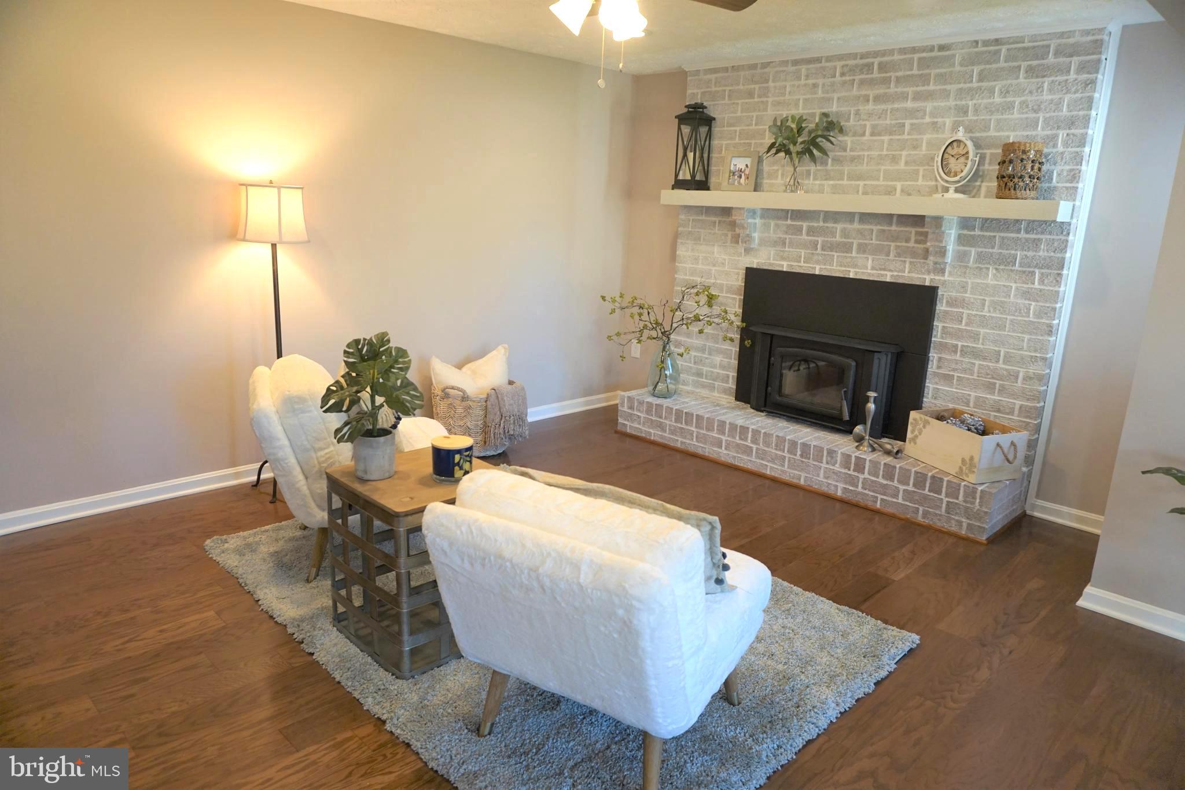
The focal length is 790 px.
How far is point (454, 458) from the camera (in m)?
2.546
